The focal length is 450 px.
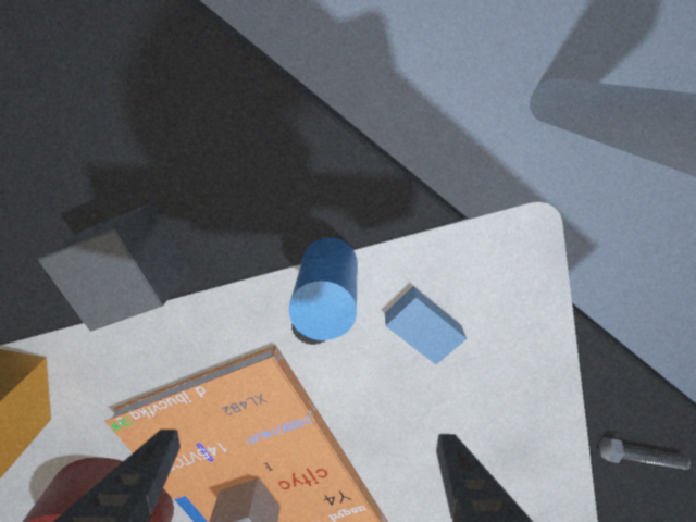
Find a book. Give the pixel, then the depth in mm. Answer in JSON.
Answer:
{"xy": [250, 442], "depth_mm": 319}

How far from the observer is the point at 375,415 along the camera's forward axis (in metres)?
0.323

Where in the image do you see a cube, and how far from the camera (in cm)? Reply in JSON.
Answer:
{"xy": [119, 268], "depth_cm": 23.0}

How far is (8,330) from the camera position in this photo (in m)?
0.305

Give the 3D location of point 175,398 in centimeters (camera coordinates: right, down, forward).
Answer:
(-11.7, 9.3, 30.4)

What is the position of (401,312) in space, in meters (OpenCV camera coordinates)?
(0.032, 0.031, 0.270)

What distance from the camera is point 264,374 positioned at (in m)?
0.294

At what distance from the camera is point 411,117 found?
3.242ft

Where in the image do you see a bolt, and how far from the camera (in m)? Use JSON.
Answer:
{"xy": [622, 450], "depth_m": 0.315}

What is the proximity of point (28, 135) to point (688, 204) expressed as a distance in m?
1.263

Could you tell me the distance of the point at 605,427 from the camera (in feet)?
1.067

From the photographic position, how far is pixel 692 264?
1113mm

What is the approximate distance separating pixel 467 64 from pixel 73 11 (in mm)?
863

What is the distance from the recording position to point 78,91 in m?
0.240

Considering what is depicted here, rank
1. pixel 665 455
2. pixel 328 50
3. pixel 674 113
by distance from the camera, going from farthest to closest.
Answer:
pixel 328 50 → pixel 674 113 → pixel 665 455

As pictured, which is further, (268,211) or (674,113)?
(674,113)

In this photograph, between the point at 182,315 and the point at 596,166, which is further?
the point at 596,166

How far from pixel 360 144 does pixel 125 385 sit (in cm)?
23.5

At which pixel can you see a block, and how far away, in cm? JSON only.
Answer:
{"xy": [424, 325], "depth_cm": 27.3}

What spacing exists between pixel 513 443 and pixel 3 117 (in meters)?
0.385

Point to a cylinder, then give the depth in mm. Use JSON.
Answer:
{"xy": [325, 290], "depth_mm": 217}

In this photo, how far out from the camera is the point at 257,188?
0.849ft
